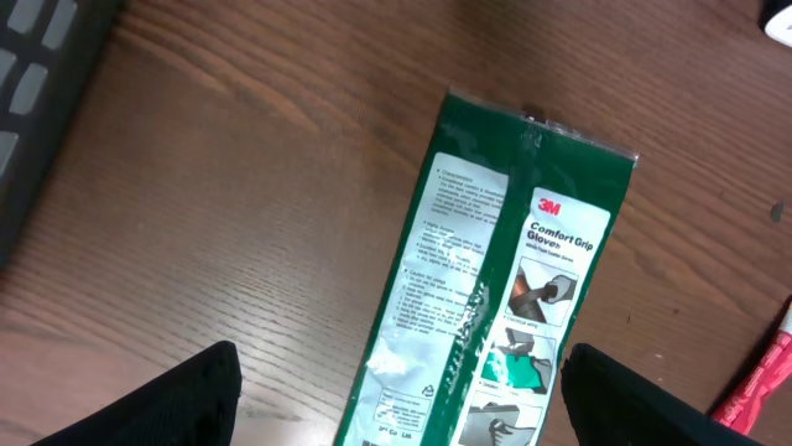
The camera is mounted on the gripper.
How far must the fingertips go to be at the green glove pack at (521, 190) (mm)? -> 195 mm.
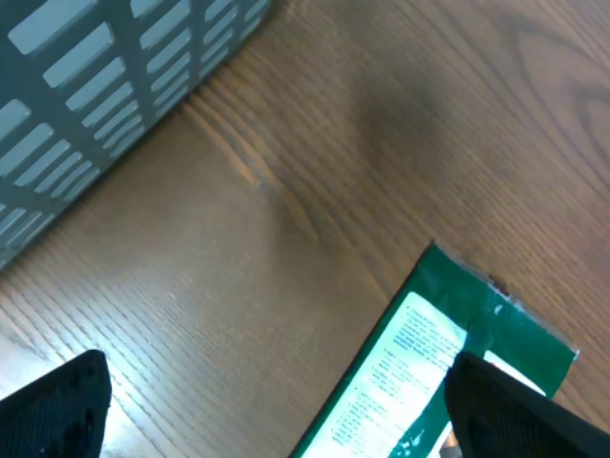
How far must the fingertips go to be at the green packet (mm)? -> 244 mm.
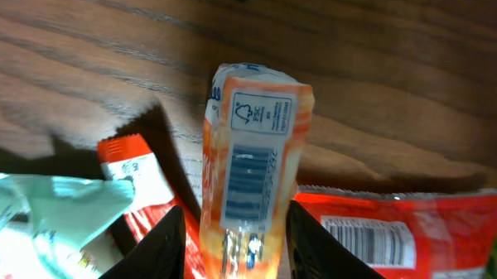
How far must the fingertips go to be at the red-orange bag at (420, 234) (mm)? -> 99 mm.
